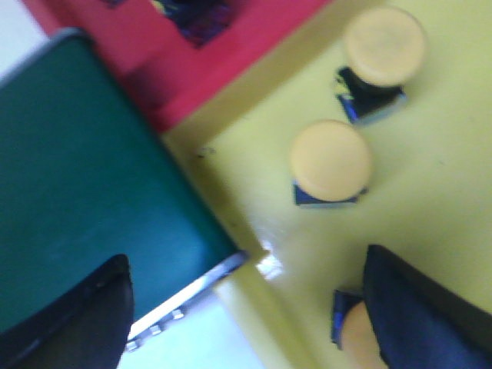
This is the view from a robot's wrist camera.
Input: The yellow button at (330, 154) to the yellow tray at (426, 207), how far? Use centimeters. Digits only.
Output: 10
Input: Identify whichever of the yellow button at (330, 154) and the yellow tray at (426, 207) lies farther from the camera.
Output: yellow tray
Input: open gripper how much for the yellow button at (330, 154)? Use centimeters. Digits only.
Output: 4
